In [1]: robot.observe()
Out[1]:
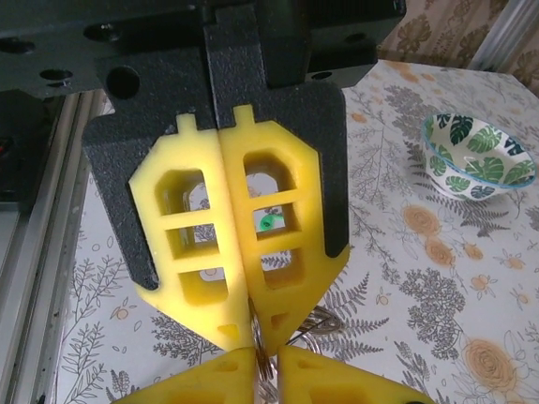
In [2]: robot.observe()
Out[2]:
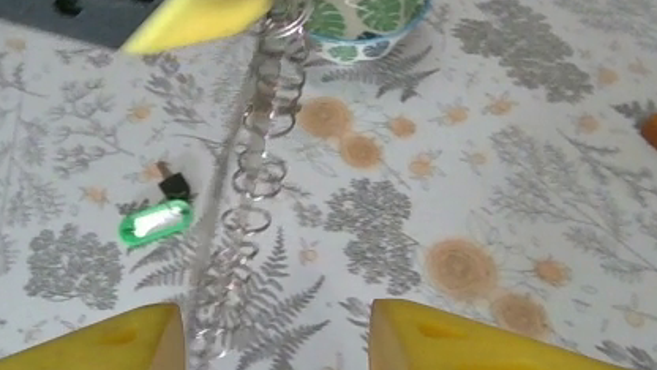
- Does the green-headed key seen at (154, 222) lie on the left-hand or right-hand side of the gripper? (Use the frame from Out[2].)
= left
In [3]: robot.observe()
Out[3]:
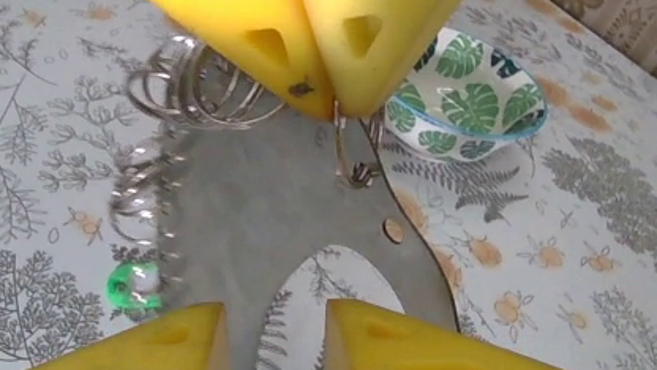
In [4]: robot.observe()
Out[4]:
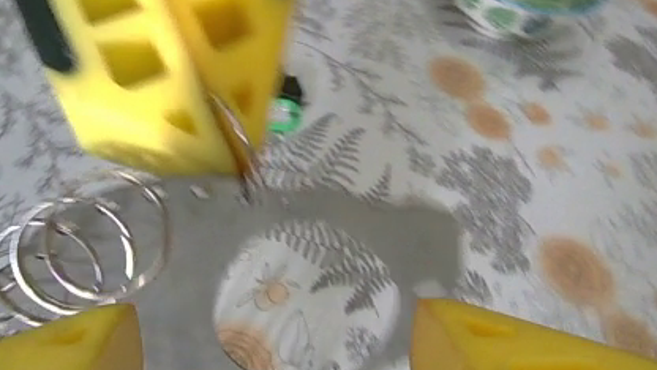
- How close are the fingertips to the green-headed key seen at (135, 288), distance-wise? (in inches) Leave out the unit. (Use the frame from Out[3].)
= 8.2
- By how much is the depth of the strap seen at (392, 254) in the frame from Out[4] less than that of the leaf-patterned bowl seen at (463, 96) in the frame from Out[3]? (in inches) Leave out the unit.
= 4.9
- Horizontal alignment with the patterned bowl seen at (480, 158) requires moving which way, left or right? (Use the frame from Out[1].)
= right
